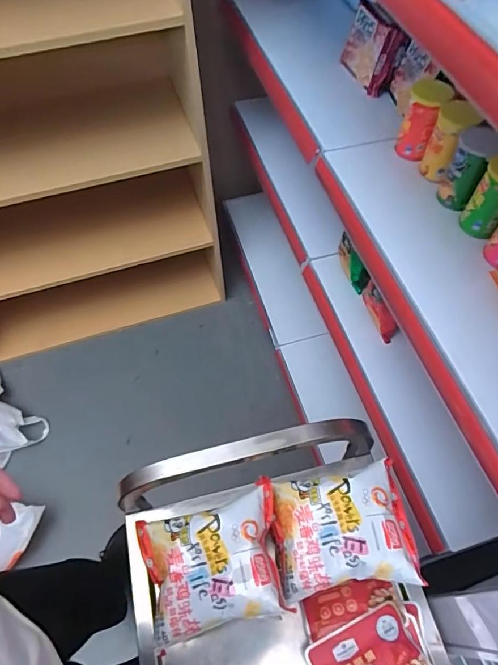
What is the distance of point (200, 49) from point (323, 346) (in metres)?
0.980

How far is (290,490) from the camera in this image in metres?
0.583

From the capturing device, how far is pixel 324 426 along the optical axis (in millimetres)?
600

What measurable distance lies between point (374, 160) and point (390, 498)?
1.994ft

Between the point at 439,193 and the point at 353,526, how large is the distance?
568mm

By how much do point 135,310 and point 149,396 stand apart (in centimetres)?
33.1

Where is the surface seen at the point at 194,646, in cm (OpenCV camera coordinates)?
(-16.1, 92.9, 128.1)

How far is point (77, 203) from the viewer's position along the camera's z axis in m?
1.218

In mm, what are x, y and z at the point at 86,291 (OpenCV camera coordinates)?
(-563, -140, 1563)

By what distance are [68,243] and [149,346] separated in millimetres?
504

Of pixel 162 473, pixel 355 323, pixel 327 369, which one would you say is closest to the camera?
pixel 162 473

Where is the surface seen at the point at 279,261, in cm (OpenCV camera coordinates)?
(11.1, -25.8, 165.7)

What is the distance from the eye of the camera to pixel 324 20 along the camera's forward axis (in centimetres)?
113.1

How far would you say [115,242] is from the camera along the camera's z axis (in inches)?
53.61

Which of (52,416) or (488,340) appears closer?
(488,340)

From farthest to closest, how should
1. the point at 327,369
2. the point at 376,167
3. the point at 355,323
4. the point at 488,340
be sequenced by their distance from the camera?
1. the point at 327,369
2. the point at 355,323
3. the point at 376,167
4. the point at 488,340

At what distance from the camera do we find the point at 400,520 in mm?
546

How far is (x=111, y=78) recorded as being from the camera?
1.299 metres

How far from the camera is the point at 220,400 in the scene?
1.616 m

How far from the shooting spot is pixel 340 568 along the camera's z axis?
513 mm

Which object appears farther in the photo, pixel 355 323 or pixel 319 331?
pixel 319 331

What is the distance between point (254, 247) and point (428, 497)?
3.570 feet

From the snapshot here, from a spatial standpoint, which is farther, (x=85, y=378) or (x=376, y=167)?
(x=85, y=378)
